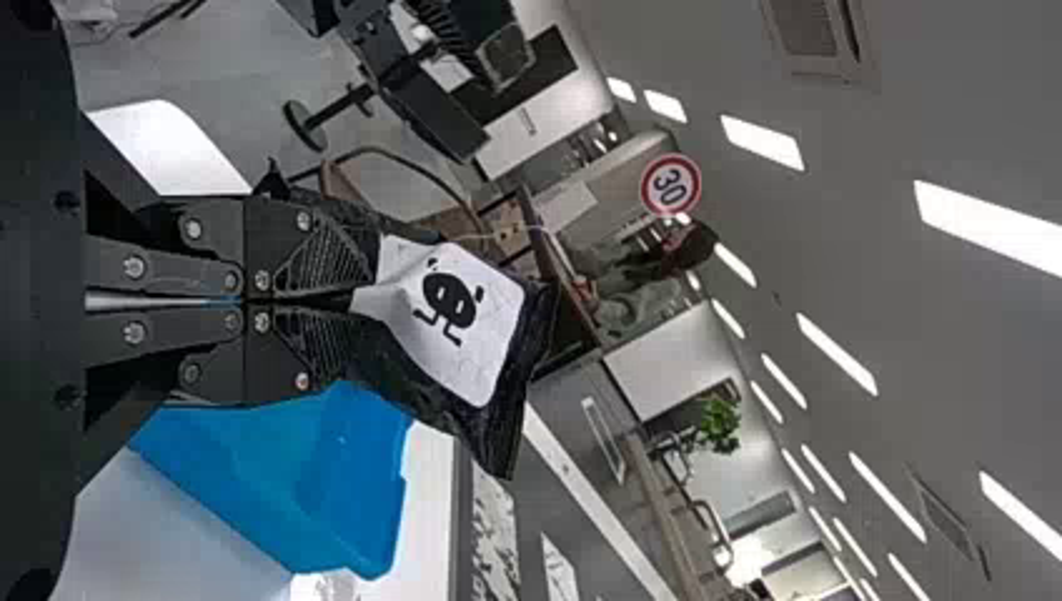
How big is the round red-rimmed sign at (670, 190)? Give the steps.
Physical size ≈ 41.3 cm
Edge pixels: (670, 156), (670, 214)
Size in pixels = 214 - 156 = 58 px
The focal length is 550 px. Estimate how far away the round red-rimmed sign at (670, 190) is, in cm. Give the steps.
Distance = focal length · physical size / size in pixels = 550 · 41.3 / 58 = 391.6 cm
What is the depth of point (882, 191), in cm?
319.1
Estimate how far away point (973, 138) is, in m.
2.35
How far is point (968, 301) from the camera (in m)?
3.00
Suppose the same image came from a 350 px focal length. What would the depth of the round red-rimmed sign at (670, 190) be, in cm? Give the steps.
Distance = focal length · physical size / size in pixels = 350 · 41.3 / 58 = 249.2 cm
